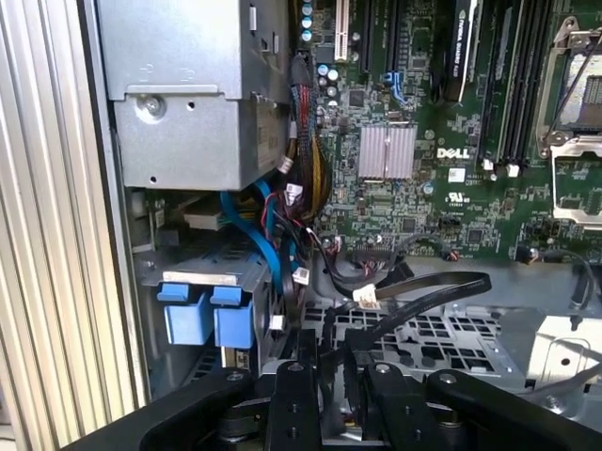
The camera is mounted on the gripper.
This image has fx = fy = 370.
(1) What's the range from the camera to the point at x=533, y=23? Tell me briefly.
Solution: About 0.266 m.
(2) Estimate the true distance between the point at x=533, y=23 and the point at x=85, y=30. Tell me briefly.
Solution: Straight line: 0.290 m.
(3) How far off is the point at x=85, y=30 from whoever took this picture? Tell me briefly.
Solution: Roughly 0.166 m.
